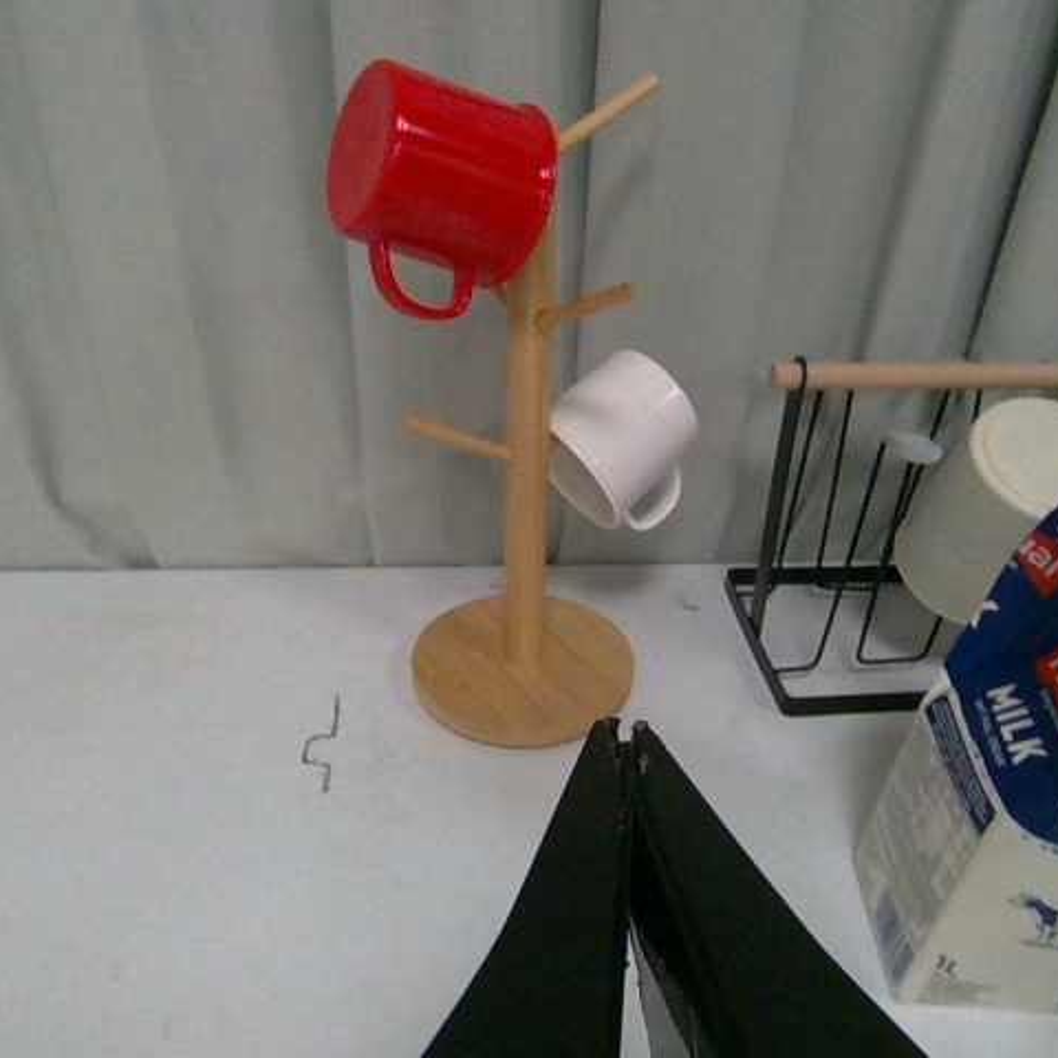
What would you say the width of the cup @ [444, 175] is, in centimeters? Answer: 8.6 cm or so.
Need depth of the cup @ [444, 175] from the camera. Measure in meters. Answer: Maybe 0.321 m.
